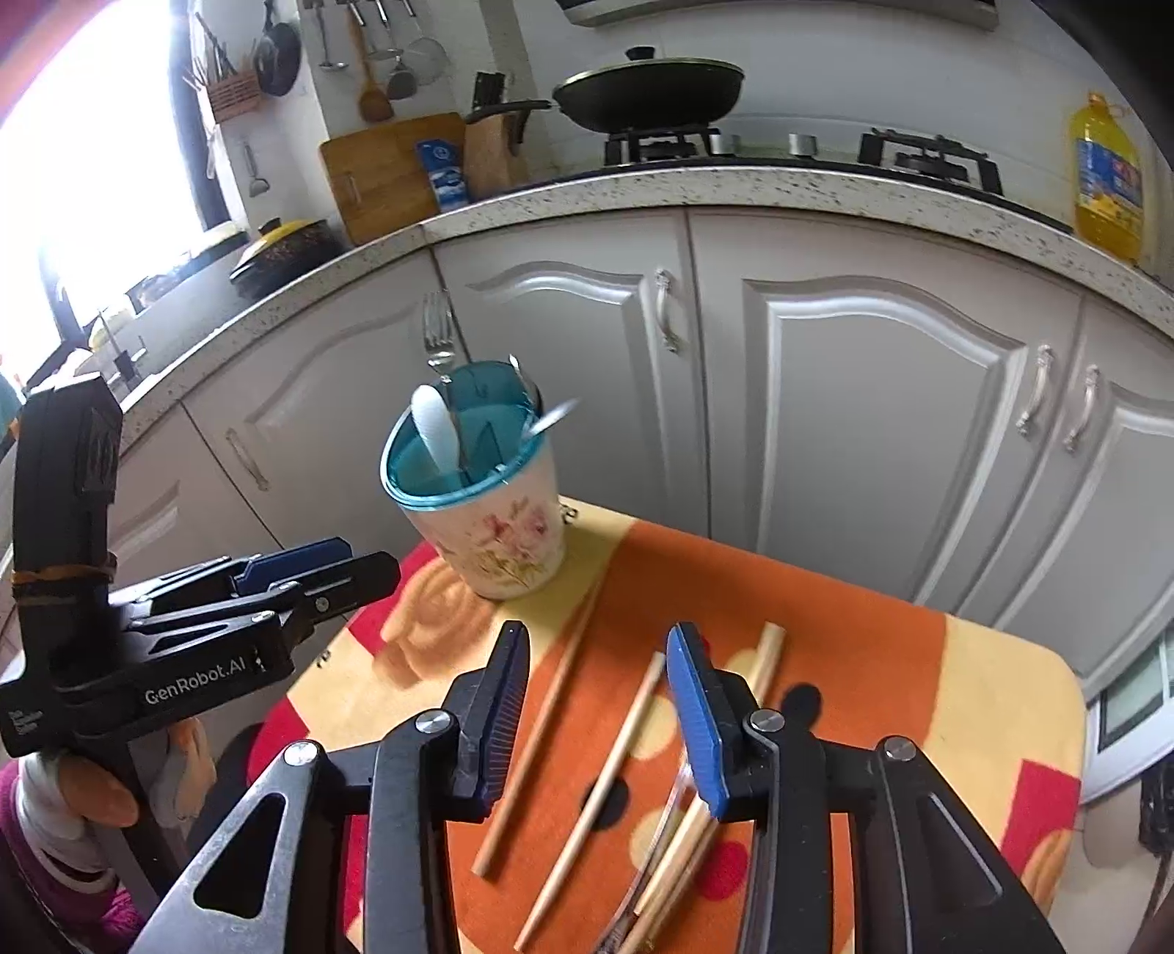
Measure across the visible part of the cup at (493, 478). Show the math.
Physical span ≈ 10.0 cm
Edge pixels: (408, 517), (551, 453)
Span in the image = √((551 − 408)² + (517 − 453)²) = 157 px
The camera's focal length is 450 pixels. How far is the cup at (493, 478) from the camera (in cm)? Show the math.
Distance = focal length × physical span / span in the image = 450 × 10.0 / 157 = 28.7 cm
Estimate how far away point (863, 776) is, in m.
0.062
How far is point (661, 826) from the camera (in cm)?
20.4
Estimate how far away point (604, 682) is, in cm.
27.8
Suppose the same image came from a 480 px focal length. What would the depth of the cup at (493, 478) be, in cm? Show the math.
Distance = focal length × physical span / span in the image = 480 × 10.0 / 157 = 30.6 cm
